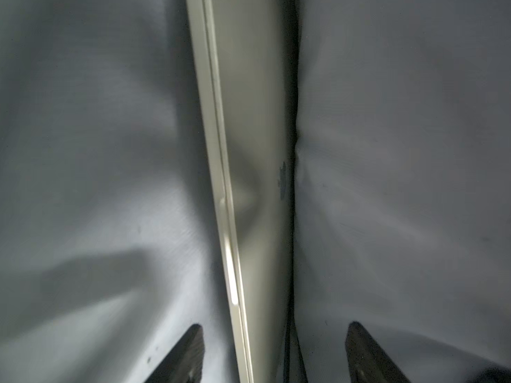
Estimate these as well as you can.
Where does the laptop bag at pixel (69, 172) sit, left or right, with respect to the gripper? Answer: left
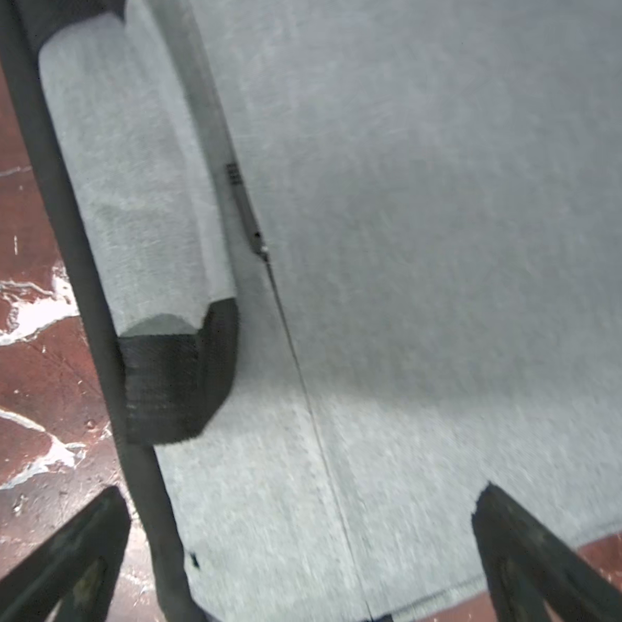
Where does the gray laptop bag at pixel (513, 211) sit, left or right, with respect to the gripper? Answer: right
